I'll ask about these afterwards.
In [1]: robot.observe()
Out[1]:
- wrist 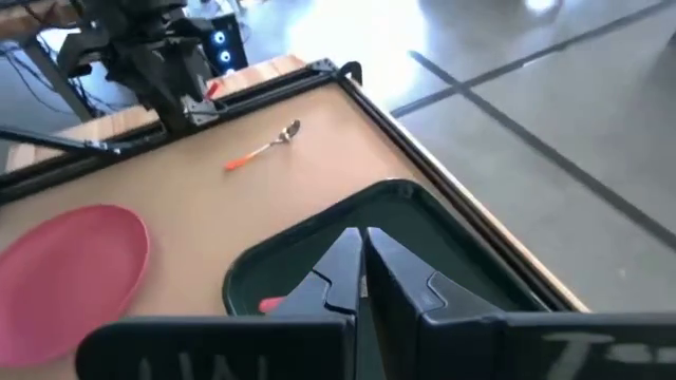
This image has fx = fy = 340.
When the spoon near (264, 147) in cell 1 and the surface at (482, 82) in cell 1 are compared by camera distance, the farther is the surface at (482, 82) in cell 1.
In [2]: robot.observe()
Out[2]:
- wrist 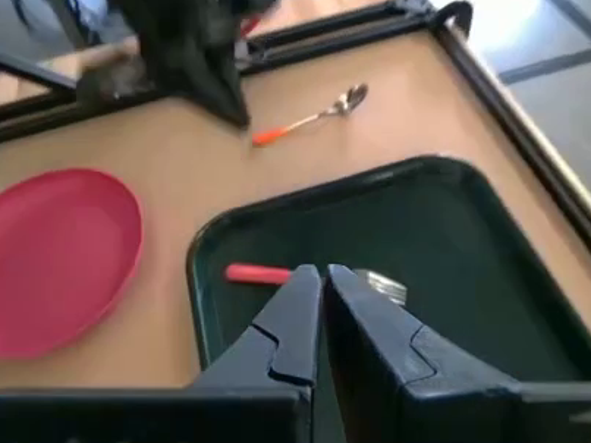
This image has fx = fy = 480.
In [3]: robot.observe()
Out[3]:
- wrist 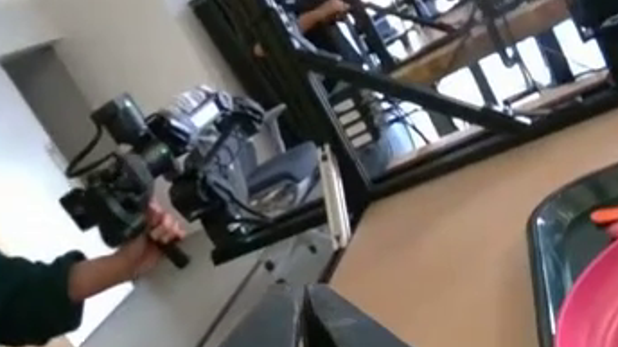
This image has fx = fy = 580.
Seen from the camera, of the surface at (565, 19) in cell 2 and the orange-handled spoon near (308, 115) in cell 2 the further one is the surface at (565, 19) in cell 2.
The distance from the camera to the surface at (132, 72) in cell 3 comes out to 15.6 ft.
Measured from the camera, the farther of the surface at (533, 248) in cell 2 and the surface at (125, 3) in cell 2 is the surface at (533, 248) in cell 2.
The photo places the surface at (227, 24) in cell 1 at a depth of 7.5 ft.
